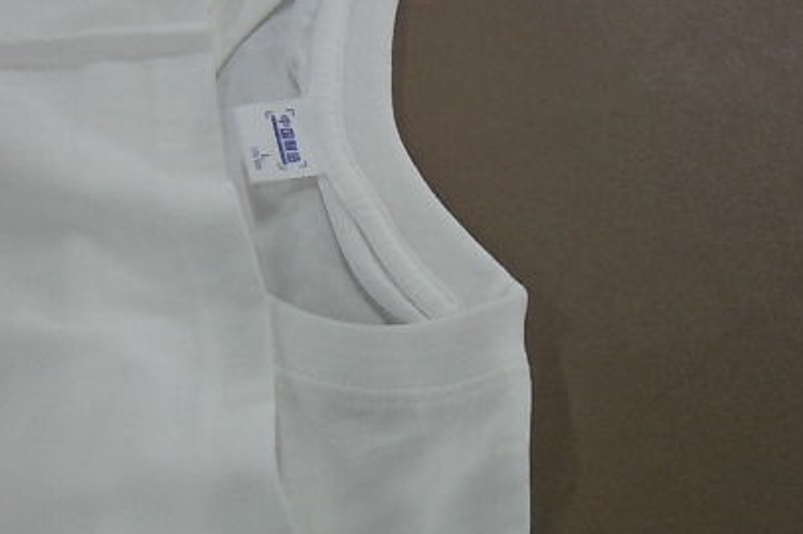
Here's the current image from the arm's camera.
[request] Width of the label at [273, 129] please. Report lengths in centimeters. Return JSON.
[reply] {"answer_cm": 2.4}
